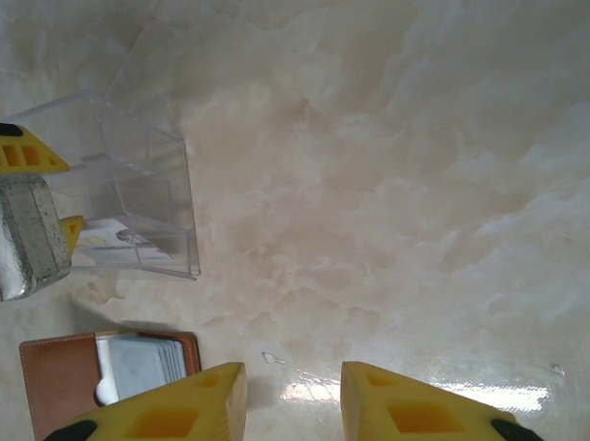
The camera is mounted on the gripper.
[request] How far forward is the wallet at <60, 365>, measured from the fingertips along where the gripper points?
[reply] 16.0 centimeters
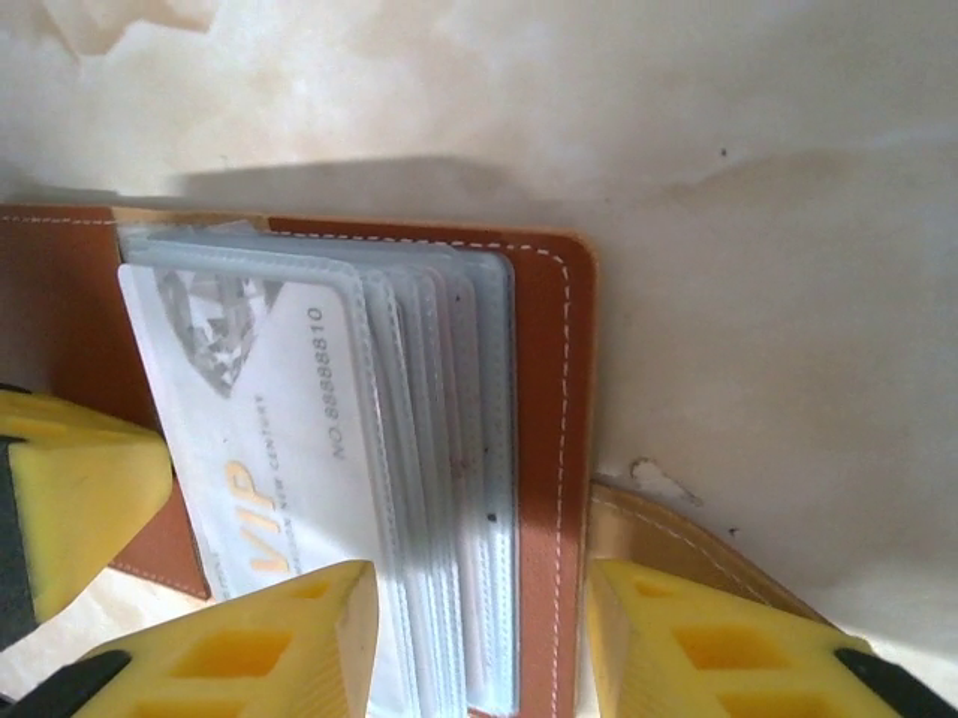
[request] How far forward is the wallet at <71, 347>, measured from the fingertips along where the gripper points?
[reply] 6.3 centimeters
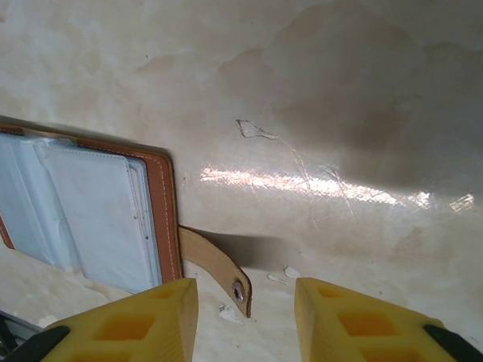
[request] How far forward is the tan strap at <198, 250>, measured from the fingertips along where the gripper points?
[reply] 6.3 centimeters
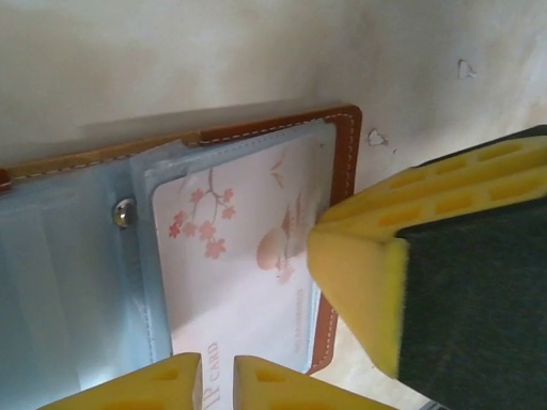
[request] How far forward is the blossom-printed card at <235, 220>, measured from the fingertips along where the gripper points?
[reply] 2.6 centimeters
